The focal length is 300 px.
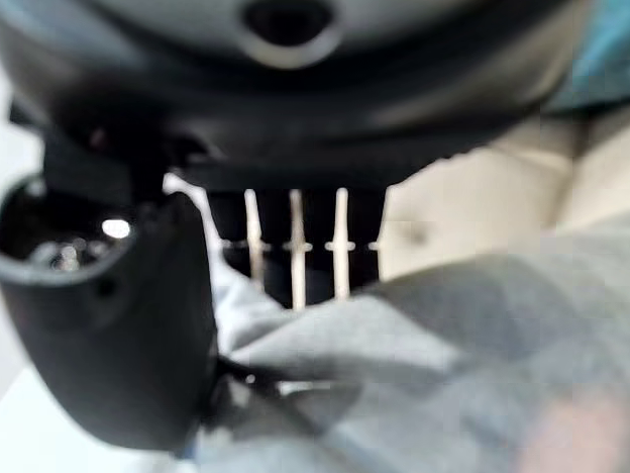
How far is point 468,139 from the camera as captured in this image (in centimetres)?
6.1

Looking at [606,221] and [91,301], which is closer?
[91,301]

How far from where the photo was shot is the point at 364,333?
0.095m

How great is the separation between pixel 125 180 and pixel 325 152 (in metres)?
0.038

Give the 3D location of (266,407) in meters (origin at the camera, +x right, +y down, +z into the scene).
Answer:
(-0.015, 0.052, 0.090)

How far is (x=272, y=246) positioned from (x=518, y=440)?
10.0 cm

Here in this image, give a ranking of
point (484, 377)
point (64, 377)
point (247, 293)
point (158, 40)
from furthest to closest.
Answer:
point (247, 293)
point (484, 377)
point (64, 377)
point (158, 40)

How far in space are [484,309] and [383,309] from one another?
0.031 metres

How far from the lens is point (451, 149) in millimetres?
63

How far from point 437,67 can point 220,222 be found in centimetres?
8.9

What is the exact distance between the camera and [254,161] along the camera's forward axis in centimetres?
6.5

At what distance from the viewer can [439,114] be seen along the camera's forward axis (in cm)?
5.3

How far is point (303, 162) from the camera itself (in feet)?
0.215

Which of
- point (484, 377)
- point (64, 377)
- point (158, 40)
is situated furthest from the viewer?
point (484, 377)

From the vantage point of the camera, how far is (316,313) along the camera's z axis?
4.10 inches

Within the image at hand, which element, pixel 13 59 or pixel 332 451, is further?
pixel 332 451

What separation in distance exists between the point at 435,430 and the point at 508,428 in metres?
0.019

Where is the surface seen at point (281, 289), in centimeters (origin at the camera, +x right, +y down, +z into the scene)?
(-1.4, 2.2, 12.6)

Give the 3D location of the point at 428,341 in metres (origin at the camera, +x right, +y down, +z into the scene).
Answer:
(0.035, 0.032, 0.092)

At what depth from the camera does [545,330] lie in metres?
0.090

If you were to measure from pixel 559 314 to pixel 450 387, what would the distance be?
4.1 centimetres

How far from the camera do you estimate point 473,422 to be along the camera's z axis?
0.269ft

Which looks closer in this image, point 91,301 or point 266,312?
point 91,301
